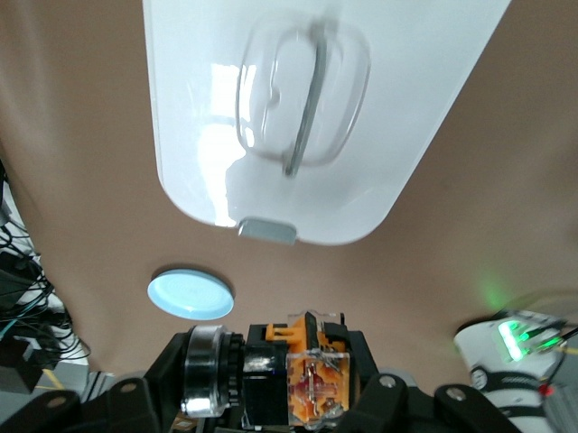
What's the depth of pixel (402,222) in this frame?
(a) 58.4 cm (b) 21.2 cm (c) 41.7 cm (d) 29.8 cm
a
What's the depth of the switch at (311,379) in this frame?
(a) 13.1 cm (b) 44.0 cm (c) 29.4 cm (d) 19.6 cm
a
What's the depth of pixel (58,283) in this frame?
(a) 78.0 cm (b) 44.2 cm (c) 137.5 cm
a
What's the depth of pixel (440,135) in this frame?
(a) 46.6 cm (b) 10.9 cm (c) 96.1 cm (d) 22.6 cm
a
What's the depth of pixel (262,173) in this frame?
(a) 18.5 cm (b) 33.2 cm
b
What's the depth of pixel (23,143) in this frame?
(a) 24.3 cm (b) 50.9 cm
b
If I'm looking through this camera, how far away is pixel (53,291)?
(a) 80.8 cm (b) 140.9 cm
a
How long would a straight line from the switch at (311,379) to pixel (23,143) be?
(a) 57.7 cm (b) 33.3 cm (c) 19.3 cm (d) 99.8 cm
a
